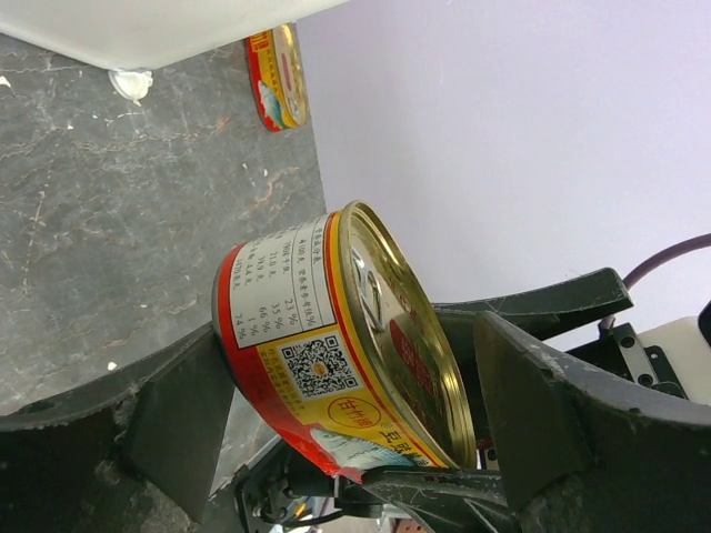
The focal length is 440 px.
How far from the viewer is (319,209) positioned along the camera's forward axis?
72.7cm

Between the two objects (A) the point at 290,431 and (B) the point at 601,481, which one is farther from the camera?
(A) the point at 290,431

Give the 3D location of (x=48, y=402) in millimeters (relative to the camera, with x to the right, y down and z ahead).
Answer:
(-58, 25, 79)

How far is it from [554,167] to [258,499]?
614 mm

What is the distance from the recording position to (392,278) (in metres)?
0.159

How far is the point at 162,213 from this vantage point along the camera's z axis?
39.1cm

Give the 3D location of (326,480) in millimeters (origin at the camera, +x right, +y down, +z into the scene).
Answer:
(-40, 238, 478)

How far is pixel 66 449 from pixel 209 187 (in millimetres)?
428

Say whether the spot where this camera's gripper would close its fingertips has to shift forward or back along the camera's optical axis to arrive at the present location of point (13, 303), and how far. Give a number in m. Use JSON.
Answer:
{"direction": "forward", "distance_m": 0.115}

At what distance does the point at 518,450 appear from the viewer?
10.6 centimetres

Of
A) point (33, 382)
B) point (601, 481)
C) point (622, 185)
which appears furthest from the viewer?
point (622, 185)

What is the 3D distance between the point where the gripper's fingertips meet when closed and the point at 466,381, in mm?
114

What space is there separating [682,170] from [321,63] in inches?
23.55

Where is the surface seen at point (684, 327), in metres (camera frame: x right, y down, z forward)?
(0.149, 0.028, 0.198)

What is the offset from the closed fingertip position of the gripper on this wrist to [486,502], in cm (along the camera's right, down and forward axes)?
(4.8, 6.7, 0.8)

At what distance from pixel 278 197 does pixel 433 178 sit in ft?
0.915

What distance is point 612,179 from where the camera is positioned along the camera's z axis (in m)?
0.651

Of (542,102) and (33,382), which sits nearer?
(33,382)

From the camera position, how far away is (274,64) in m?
0.555

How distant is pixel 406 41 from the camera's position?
28.34 inches

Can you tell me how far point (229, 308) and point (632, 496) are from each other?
0.314 feet

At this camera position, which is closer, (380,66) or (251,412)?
(251,412)

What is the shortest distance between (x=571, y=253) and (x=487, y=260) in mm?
130

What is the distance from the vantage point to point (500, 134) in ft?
2.273

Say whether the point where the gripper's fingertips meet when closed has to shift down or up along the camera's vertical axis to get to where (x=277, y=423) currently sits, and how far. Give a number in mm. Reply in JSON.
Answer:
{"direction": "down", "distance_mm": 26}

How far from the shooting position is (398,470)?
15.0 centimetres

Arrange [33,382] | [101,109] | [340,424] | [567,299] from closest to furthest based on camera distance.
[340,424]
[567,299]
[33,382]
[101,109]
